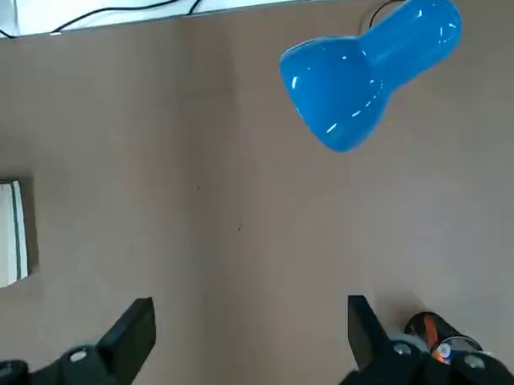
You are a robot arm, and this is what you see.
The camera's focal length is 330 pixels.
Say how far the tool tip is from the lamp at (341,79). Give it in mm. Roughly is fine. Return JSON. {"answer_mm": 186}
